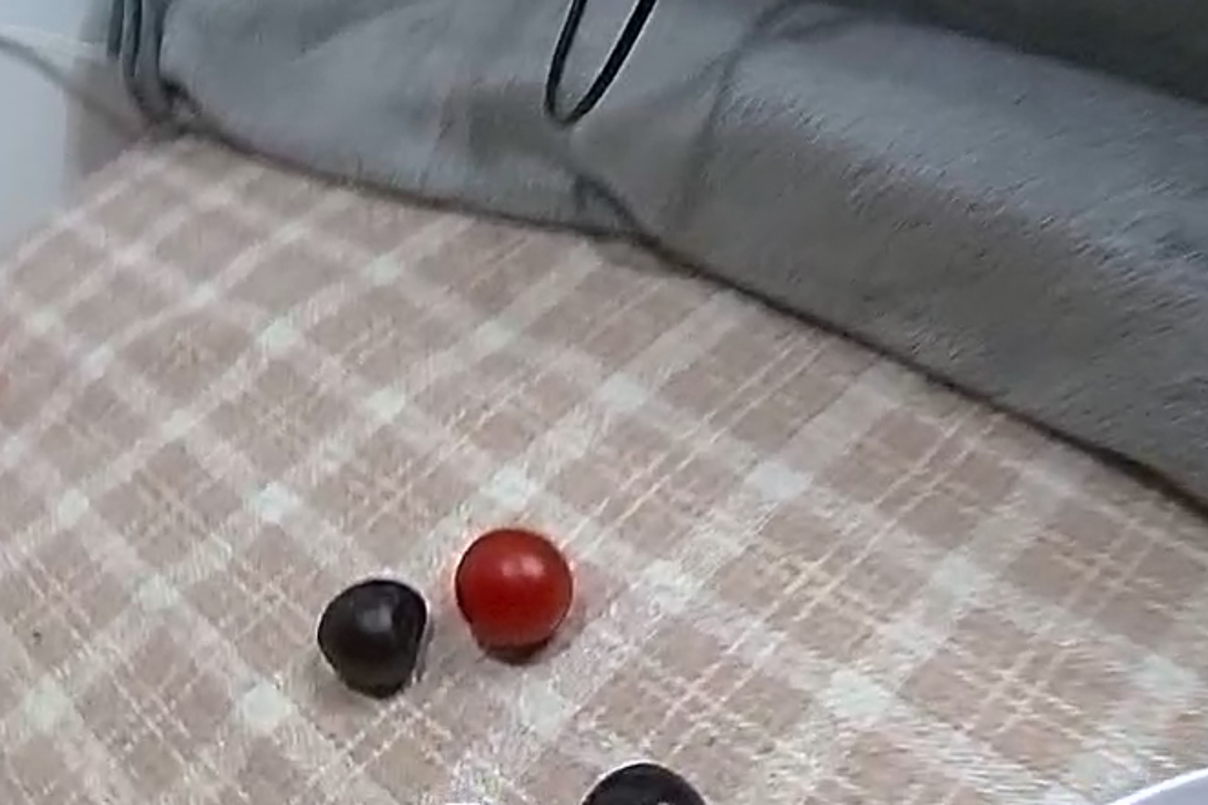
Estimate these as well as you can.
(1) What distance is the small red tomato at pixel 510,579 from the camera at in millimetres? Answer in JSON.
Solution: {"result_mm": 230}
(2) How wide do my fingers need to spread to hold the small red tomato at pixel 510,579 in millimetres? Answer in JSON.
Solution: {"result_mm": 25}
